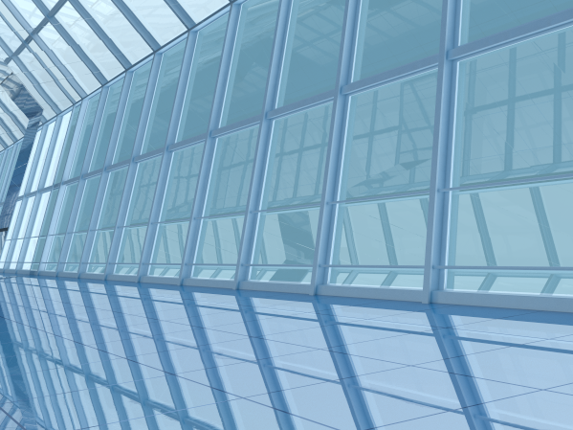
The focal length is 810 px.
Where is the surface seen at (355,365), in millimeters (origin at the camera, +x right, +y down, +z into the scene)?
(375, 786, 5071)

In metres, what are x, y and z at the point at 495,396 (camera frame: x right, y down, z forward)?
(0.90, 0.73, 4.03)

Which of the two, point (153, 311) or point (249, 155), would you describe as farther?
point (249, 155)

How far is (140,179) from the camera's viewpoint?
33.4 meters

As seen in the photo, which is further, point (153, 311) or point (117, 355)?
point (153, 311)

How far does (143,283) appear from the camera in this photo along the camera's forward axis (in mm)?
14295

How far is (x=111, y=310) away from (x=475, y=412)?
21.9 feet

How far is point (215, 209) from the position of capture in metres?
33.7

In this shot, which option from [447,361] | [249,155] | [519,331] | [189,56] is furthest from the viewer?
[249,155]

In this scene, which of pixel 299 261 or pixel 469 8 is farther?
pixel 469 8

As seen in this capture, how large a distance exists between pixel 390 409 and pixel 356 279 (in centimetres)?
3647

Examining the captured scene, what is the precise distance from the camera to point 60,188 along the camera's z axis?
22223 mm

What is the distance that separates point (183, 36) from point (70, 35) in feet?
11.6

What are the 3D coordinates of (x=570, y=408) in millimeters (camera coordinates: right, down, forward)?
(1116, 710, 3703)

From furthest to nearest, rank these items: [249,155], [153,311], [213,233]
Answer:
[249,155], [213,233], [153,311]

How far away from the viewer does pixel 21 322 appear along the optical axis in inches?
370

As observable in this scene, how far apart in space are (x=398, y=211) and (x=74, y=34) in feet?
103

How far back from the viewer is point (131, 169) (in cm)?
1695

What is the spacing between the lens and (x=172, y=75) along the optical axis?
119 feet

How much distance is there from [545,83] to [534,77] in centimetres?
89

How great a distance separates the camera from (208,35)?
3793cm

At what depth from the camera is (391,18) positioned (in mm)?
45455

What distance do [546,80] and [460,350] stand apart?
160 feet
